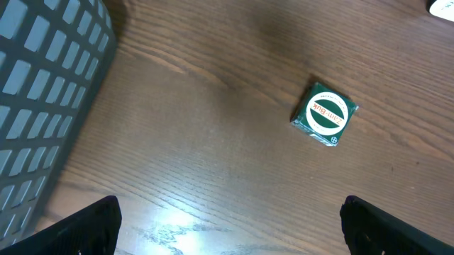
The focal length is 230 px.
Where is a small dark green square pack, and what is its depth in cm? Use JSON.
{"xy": [323, 114], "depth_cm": 29.8}
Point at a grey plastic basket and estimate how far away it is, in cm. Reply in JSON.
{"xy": [59, 43], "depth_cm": 19.9}
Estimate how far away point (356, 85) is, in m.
0.33
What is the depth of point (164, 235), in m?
0.30
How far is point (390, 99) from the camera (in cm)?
33.0
